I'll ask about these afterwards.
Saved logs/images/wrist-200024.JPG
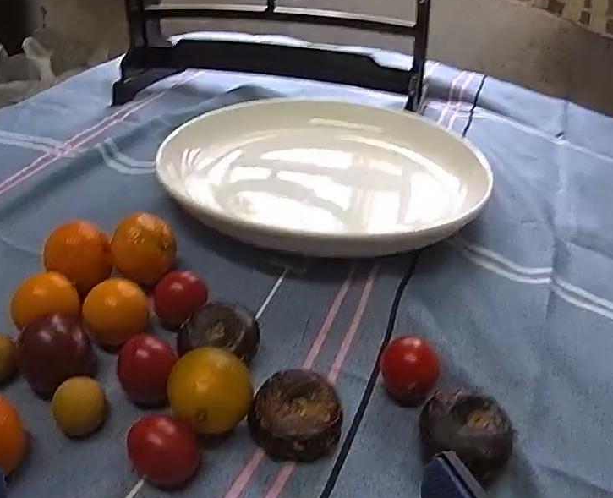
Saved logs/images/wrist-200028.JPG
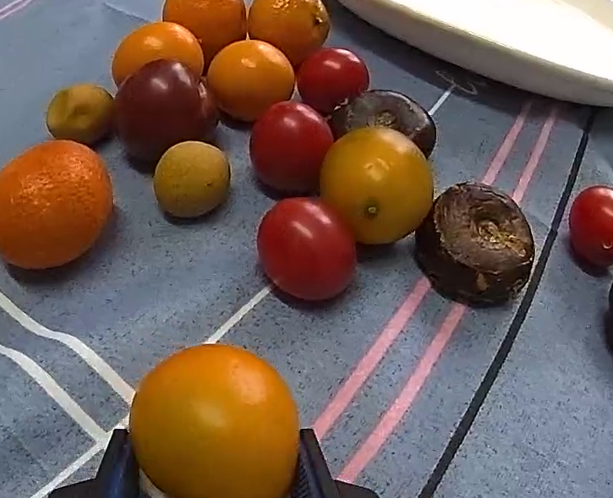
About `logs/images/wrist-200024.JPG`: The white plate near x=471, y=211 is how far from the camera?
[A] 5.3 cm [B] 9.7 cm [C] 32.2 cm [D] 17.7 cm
C

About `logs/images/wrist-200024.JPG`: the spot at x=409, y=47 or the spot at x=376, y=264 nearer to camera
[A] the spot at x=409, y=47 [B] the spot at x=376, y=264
B

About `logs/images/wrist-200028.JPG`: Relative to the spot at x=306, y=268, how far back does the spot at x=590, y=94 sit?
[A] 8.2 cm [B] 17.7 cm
A

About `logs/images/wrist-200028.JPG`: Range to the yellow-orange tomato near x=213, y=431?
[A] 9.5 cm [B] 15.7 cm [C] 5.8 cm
A

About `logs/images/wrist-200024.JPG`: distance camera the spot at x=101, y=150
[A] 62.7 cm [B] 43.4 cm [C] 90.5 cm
B

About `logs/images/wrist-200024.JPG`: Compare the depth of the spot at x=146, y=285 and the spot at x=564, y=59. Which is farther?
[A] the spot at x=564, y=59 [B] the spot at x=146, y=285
A

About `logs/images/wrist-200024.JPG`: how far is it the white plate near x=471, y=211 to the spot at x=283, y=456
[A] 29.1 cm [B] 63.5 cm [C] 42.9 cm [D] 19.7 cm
D

